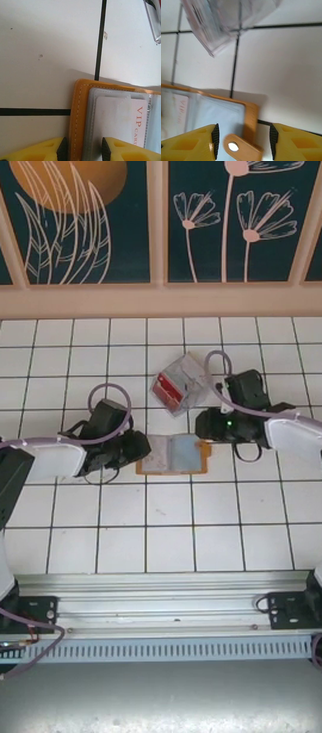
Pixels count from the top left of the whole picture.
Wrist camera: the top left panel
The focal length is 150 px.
[INFO] the whitish VIP card at pixel <122, 122> offset left or right of the gripper: 28 millimeters right.
[INFO] the whitish VIP card at pixel <122, 122> offset above or below gripper aim (wrist camera): 3 millimeters up.
[INFO] forward gap from the gripper tips along the gripper's axis to the whitish VIP card at pixel <122, 122>: 17 millimeters.
